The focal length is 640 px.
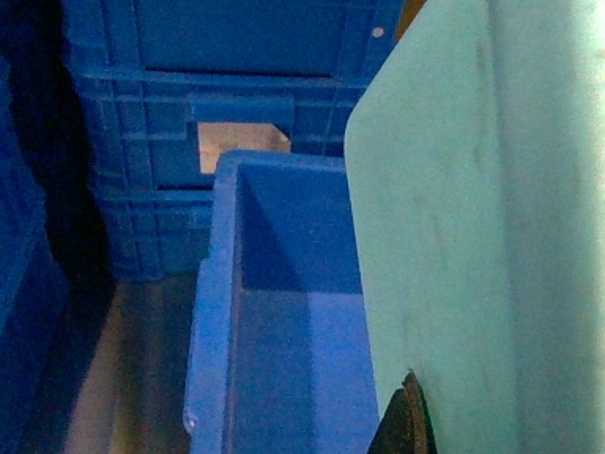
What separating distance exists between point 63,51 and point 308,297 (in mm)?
312

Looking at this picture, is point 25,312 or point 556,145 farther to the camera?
point 25,312

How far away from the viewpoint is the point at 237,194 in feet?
1.665

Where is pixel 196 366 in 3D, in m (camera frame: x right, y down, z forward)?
(-0.063, 0.084, 0.389)

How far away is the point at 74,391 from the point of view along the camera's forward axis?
0.725 meters

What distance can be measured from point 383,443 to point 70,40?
0.582m

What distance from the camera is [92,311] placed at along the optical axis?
78.9 cm

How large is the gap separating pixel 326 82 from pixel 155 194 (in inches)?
8.96

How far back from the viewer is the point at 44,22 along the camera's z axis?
0.648 metres

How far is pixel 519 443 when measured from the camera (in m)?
0.062

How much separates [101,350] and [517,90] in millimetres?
754

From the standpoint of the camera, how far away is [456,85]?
75mm

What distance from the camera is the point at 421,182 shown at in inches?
3.44

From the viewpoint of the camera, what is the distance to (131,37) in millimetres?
589

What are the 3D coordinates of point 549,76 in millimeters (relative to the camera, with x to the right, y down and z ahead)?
(22, -14, 57)

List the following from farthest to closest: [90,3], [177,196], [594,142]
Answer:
1. [177,196]
2. [90,3]
3. [594,142]

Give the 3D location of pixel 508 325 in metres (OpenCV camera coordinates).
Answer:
(0.021, 0.010, 0.064)

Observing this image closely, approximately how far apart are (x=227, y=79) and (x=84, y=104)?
13.6 centimetres

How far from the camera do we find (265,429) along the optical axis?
21.67 inches

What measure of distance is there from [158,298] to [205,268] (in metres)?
0.382

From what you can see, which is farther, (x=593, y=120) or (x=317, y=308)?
(x=317, y=308)

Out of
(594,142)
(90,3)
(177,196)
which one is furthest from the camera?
(177,196)

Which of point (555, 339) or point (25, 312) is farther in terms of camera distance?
point (25, 312)
